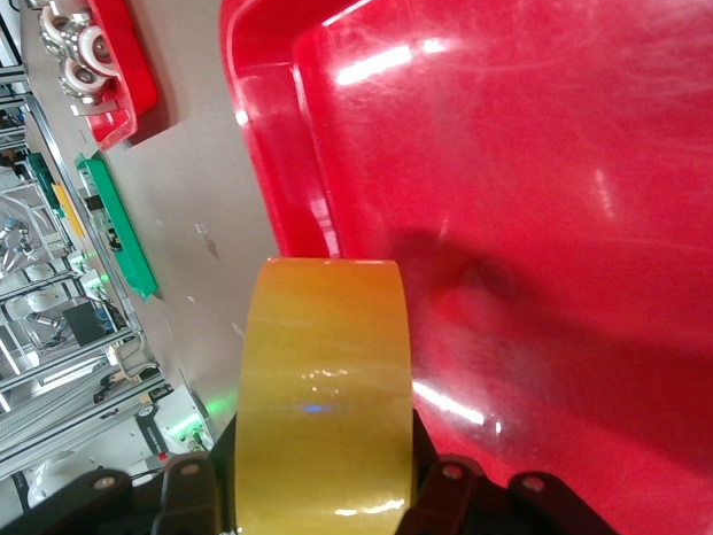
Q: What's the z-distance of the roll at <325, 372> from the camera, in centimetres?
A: 12.8 cm
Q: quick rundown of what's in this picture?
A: A wide yellow-orange band sits between dark gripper parts in front of a large shiny red plastic surface, with a smaller red tray of metal and white parts, a green item and lab-like equipment off to the left.
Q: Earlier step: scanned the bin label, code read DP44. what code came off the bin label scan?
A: DP44
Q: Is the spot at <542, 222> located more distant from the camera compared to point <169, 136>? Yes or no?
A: No
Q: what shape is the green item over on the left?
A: It's a long, narrow rectangular shape.
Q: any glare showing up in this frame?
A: Yes, several bright reflections
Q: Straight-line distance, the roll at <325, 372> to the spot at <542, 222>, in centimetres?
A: 8.8 cm
